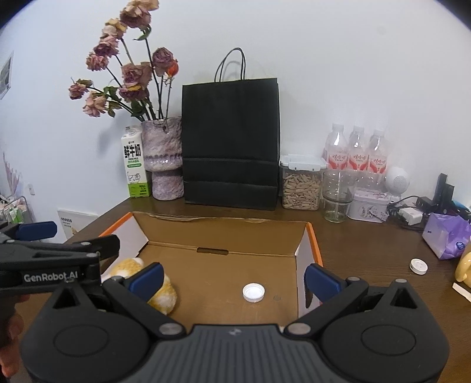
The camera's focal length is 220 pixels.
### Does the white bottle cap located at <254, 291> stretch wider than 0.012 meters? True or false?
True

### i need the depth for the white bottle cap located at <254, 291>
(in meters) Tell me briefly.
About 0.288 meters from the camera.

